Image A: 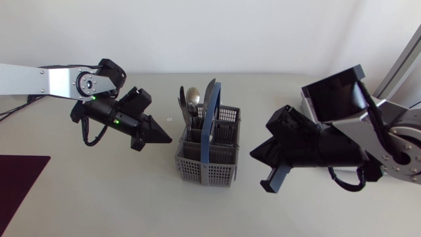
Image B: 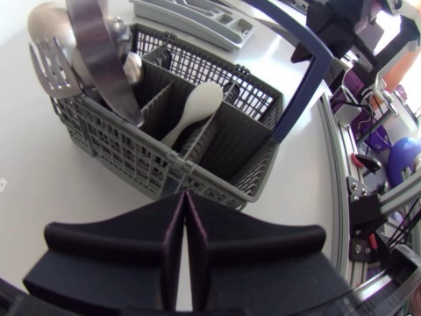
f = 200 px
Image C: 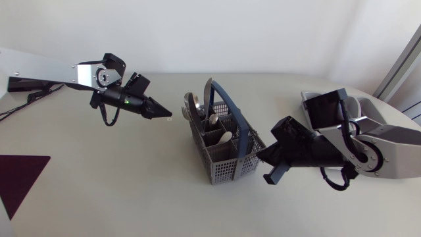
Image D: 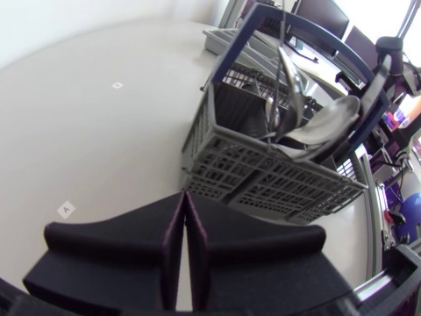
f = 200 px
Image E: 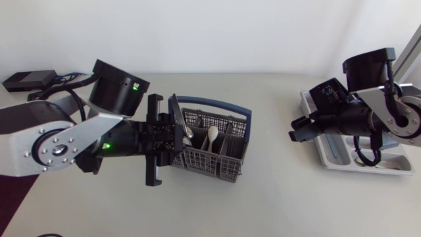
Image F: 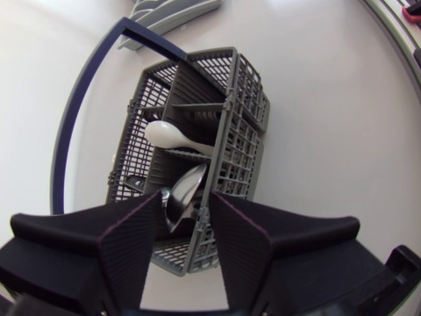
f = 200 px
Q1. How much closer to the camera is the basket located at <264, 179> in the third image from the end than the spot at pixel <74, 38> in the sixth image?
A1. 404 millimeters

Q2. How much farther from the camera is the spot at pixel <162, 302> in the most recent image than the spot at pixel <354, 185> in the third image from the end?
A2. 84 millimeters

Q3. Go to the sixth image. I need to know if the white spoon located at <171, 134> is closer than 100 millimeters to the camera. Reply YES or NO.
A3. NO

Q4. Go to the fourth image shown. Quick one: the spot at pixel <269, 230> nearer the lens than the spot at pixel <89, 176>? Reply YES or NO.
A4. YES

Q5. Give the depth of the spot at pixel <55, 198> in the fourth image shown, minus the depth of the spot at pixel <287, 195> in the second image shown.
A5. -132 millimeters

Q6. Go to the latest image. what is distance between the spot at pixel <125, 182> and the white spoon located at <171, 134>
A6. ~95 millimeters

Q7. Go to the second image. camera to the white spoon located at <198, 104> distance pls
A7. ~167 millimeters

